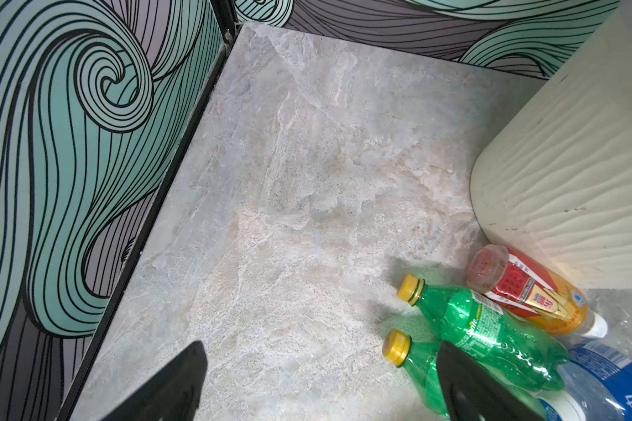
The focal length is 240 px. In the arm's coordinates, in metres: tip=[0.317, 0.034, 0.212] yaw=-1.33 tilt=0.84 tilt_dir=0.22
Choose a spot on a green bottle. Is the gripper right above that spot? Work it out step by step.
Green bottle: at (505, 343)
Spot straight below the gripper: (316, 326)
Error right in the picture ≈ 0.184 m
Error up in the picture ≈ -0.013 m
Picture right, in the arm's axes = (cos(yaw), sin(yaw)) = (cos(-1.33), sin(-1.33)) = (0.238, -0.971)
Picture up, in the arm's axes = (-sin(yaw), cos(yaw)) = (0.971, 0.238)
Move = error right × picture right + error up × picture up = 0.184 × (0.238, -0.971) + (-0.013) × (0.971, 0.238) = (0.031, -0.182) m
Goal = tip + move = (0.317, 0.034) + (0.031, -0.182) = (0.348, -0.148) m
Length of the move = √(0.031² + (-0.182)²) = 0.185 m
Lined up (within 0.02 m)? 0.185 ≥ 0.02, so no
